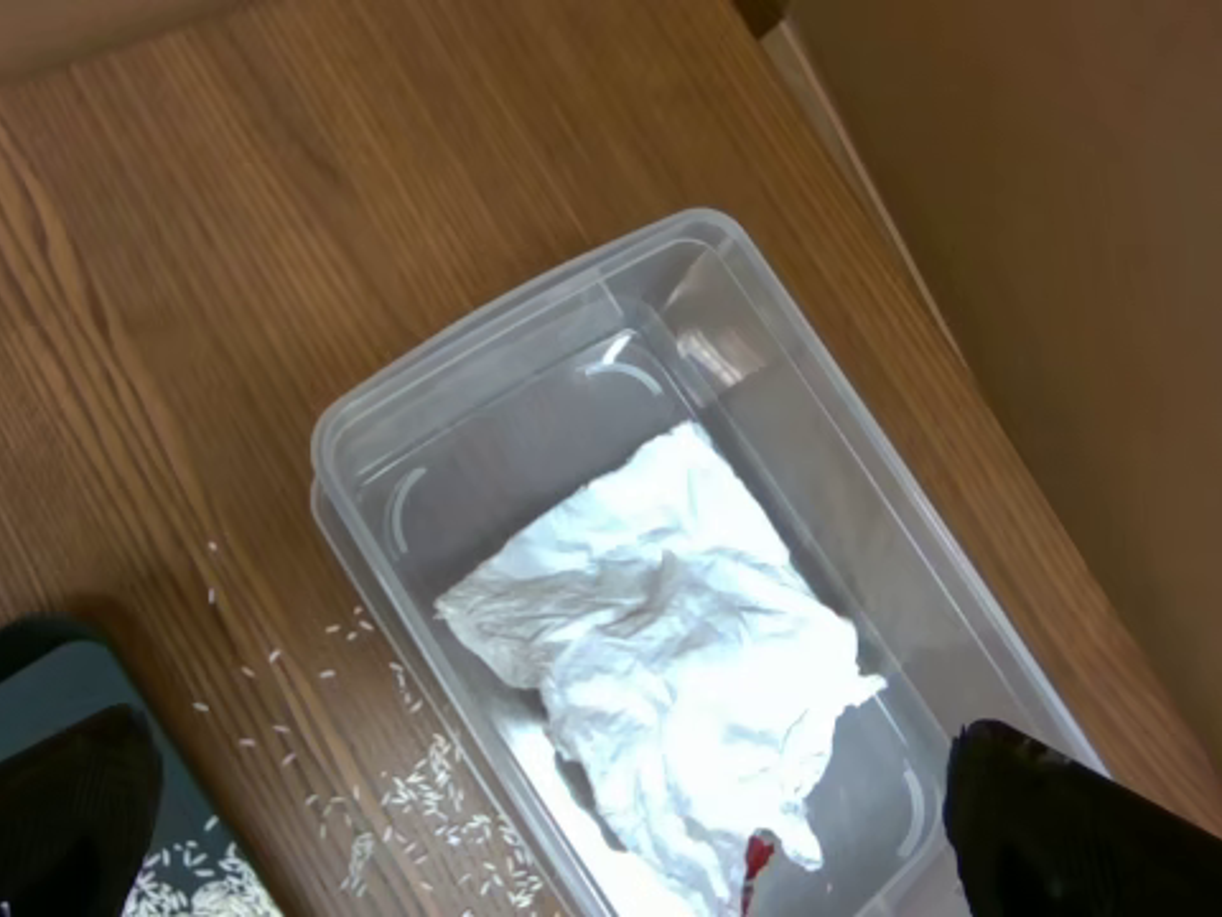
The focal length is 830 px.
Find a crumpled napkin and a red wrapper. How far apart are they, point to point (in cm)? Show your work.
Crumpled napkin: pixel (670, 640), depth: about 33.3 cm
Red wrapper: pixel (759, 862), depth: about 33.8 cm
Difference across the image: about 10.0 cm
Depth difference = 33.8 - 33.3 = 0.5 cm
Total distance = sqrt(difference across the image^2 + depth difference^2) = sqrt(10.0^2 + 0.5^2) = 10.0 cm
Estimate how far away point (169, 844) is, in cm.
31.9
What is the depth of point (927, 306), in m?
0.470
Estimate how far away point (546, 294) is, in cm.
30.1
